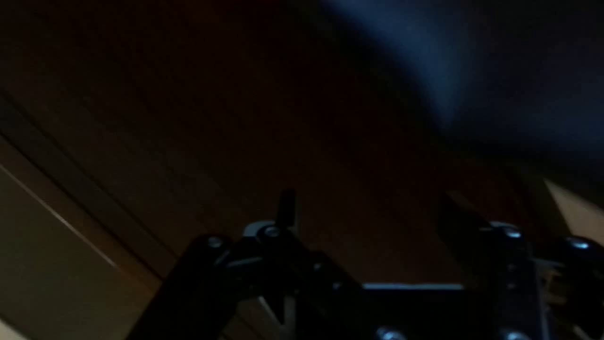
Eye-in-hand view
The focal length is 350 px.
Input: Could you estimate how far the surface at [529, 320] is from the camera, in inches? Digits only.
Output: 2.9
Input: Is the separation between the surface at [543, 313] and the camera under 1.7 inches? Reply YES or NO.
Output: NO
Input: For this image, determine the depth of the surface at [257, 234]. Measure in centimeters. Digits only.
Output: 12.2
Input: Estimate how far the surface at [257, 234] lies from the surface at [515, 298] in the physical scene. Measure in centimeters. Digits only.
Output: 7.8
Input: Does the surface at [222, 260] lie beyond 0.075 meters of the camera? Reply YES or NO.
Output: YES
